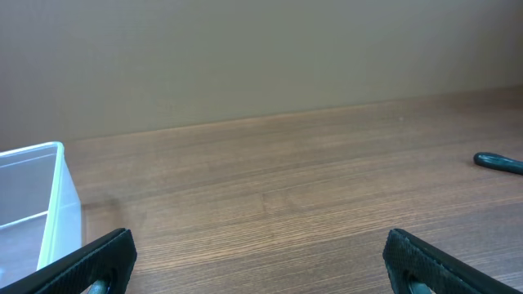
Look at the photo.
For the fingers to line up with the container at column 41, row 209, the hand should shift 0.31 metres left.
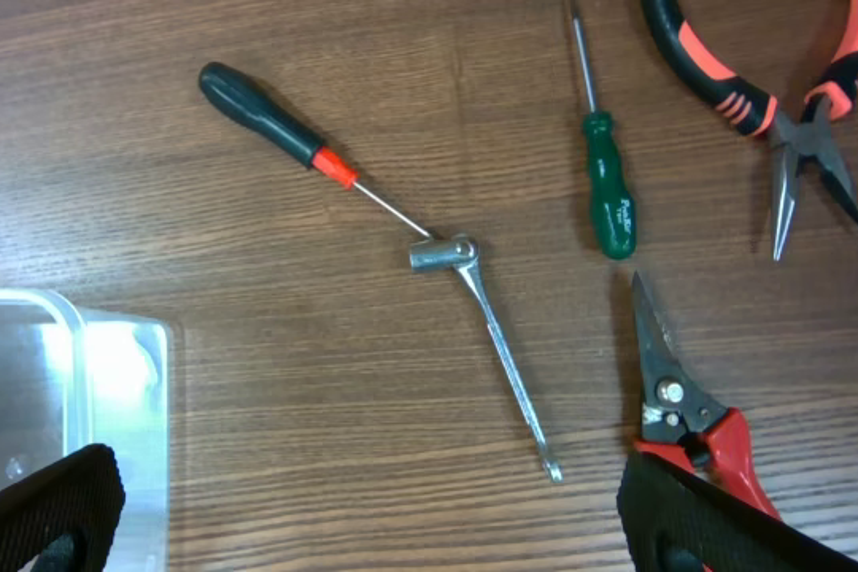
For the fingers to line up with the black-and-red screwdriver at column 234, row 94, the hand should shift 0.07 metres left.
